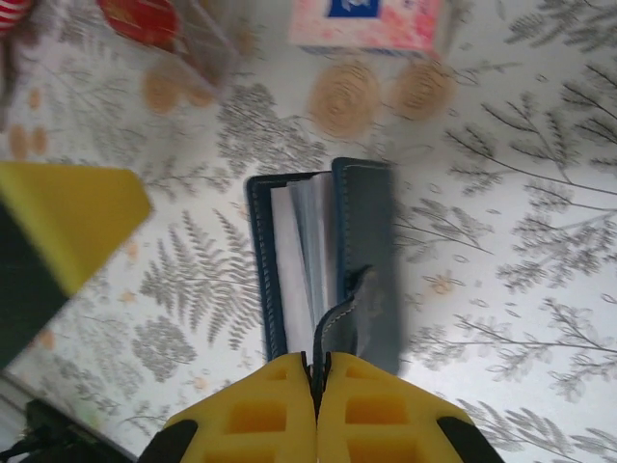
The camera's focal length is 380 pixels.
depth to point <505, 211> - 17.3 cm
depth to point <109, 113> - 30.3 cm
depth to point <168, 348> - 30.0 cm
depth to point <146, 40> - 23.7 cm
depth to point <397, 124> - 19.3 cm
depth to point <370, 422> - 7.2 cm
